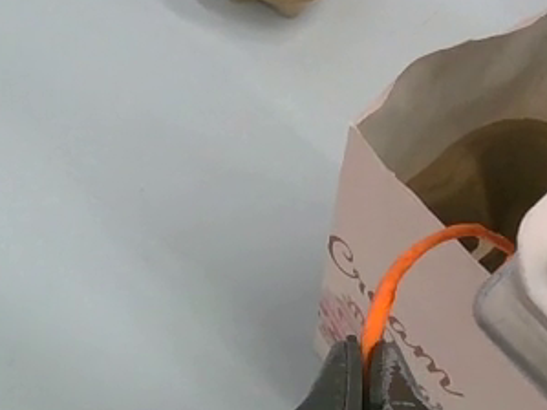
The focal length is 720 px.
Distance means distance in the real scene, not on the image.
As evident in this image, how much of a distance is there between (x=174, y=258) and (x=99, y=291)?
51 mm

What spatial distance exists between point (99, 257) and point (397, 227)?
294mm

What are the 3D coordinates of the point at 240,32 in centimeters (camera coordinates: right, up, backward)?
(-2.3, 13.1, -56.8)

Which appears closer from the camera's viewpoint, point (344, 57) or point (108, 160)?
point (108, 160)

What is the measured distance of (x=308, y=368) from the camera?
452 mm

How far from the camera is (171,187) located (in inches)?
20.01

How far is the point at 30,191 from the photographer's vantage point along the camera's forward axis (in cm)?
50.5

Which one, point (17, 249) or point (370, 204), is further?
point (17, 249)

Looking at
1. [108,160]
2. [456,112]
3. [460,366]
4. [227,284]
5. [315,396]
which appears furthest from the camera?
[108,160]

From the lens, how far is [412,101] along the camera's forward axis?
248 millimetres

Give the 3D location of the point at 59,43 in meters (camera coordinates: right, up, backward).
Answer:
(-0.154, 0.117, -0.560)

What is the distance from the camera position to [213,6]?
578 mm

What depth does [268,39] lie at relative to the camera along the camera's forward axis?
565 mm

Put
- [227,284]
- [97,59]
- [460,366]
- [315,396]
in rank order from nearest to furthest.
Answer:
[315,396] < [460,366] < [227,284] < [97,59]

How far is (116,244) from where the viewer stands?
489 mm

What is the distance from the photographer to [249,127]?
1.742 feet

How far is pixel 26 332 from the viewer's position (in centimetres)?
46.1

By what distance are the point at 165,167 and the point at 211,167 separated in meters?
0.03

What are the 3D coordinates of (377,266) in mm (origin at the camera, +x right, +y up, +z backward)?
(38, -22, -256)

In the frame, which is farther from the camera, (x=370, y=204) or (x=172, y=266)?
(x=172, y=266)

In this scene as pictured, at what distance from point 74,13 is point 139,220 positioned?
18.0 centimetres

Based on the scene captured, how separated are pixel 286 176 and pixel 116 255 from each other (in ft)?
0.42

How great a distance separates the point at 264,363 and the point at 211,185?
5.17 inches
